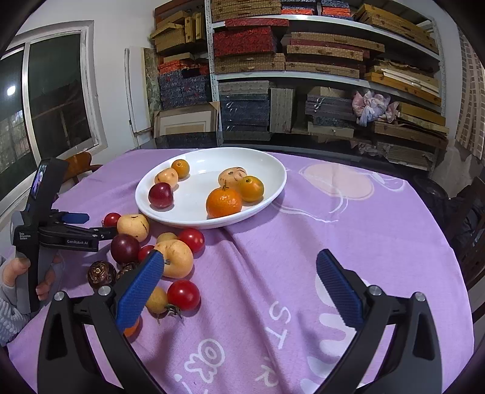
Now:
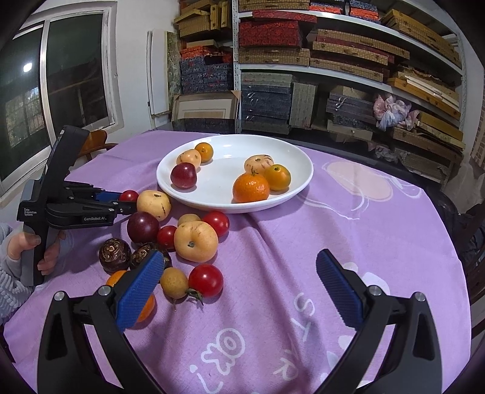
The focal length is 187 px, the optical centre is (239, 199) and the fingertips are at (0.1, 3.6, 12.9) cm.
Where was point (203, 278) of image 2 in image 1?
[180, 293]
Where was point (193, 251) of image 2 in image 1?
[170, 268]
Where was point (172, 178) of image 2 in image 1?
[149, 198]
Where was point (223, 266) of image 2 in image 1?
[201, 281]
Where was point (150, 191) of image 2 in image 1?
[128, 215]
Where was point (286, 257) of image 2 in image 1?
[260, 267]
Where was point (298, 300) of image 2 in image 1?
[273, 308]
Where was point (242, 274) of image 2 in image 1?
[219, 287]
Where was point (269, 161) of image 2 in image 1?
[241, 173]
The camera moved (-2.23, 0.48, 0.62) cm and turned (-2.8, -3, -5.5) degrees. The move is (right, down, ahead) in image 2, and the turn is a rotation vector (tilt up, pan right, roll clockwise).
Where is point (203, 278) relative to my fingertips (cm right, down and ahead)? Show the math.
Same point in image 1: (180, 293)
Lens distortion: too large to triangulate
Depth ≈ 14.3 cm
Right of the camera ≈ -2.9 cm
Down from the camera ≈ 6.5 cm
From the fingertips = (right, down, depth) − fingertips = (-2.9, 6.5, 14.3) − (0.1, 3.6, 12.9) = (-3.0, 2.9, 1.4) cm
Between the fingers? no
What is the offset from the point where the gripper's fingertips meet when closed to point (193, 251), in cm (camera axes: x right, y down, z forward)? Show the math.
Same point in image 1: (170, 268)
Lens distortion: too large to triangulate
Depth ≈ 17.2 cm
Right of the camera ≈ -4.4 cm
Down from the camera ≈ 5.0 cm
From the fingertips = (right, down, depth) − fingertips = (-4.4, 5.0, 17.2) − (0.1, 3.6, 12.9) = (-4.5, 1.4, 4.3) cm
Between the fingers? no
